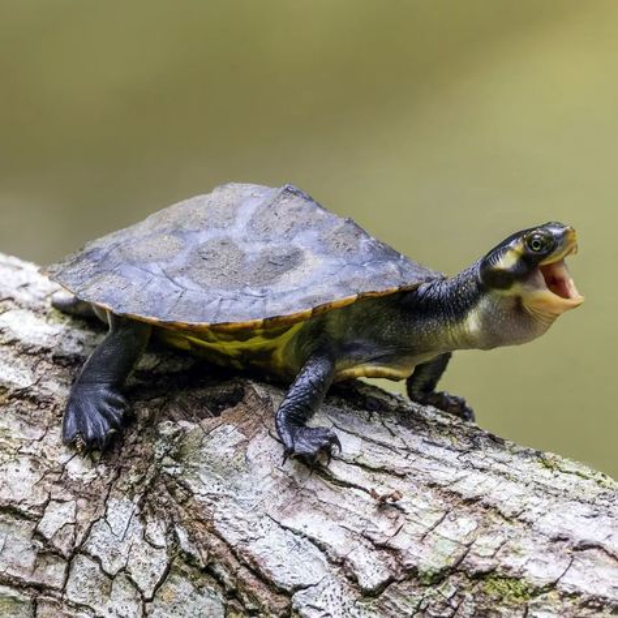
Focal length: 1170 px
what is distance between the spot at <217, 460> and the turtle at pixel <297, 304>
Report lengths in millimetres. Straight line: 75mm.
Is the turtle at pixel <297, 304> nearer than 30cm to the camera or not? no
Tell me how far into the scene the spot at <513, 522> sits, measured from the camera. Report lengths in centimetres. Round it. 44cm.
